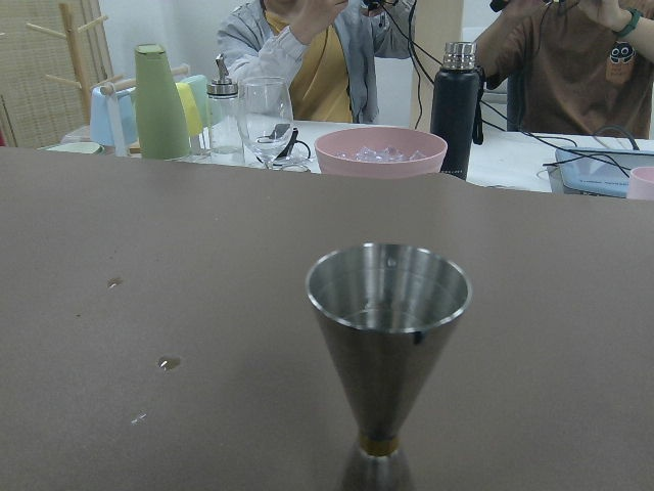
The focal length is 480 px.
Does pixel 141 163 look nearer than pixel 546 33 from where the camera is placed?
Yes

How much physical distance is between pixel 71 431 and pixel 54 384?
41 millimetres

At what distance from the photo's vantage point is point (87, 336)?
30.1cm

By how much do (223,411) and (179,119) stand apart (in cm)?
53.3

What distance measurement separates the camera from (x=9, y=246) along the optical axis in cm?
41.0

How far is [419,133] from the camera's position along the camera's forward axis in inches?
30.48

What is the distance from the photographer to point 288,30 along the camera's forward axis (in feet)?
3.71

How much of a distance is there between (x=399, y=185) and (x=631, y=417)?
0.34 metres

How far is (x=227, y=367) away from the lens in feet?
0.90

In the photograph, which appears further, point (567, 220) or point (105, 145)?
point (105, 145)

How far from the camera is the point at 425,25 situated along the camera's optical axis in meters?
1.01

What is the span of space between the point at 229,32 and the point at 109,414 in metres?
1.25

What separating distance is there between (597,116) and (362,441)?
1.50m

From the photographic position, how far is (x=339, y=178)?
555mm

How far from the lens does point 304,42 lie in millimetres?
1140

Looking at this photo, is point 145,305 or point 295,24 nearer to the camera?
point 145,305

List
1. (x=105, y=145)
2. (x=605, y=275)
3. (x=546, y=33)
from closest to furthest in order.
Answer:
(x=605, y=275) < (x=105, y=145) < (x=546, y=33)

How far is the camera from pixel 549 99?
1.42 meters

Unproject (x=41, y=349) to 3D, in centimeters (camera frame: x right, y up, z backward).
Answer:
(-17.5, -6.2, -29.0)

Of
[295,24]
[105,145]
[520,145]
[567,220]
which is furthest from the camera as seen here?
[295,24]

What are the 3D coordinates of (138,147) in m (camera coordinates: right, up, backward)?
(-0.320, 0.170, -0.804)

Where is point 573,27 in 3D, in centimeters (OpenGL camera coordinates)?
(69.3, 62.2, -133.2)

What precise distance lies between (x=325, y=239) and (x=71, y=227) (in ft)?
0.78
